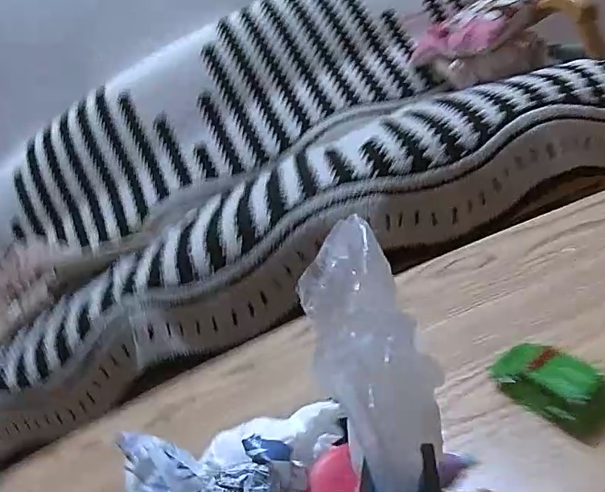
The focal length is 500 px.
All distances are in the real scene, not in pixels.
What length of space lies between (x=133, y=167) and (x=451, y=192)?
0.90 metres

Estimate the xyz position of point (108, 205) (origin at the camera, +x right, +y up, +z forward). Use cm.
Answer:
(-54.9, 13.1, 132.1)

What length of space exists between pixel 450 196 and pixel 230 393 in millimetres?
546

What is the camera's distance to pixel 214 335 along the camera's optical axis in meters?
0.85

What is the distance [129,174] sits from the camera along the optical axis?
132.2cm

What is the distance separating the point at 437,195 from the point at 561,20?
63.0 centimetres

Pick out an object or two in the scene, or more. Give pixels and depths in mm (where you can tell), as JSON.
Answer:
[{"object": "green packet", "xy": [553, 382], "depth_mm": 223}, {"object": "clear crinkled plastic wrapper", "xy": [368, 333]}]

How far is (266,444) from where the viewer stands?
0.731ft

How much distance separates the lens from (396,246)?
826 millimetres

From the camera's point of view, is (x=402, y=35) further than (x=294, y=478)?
Yes

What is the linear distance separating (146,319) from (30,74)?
110.8 cm

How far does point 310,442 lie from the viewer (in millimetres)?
250

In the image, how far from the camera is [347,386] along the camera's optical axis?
11.8cm

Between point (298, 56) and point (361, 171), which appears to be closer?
point (361, 171)

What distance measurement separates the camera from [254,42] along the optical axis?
1306mm

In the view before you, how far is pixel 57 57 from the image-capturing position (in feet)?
4.54

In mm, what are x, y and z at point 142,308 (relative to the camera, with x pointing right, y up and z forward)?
(-284, -98, 838)

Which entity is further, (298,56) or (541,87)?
(298,56)
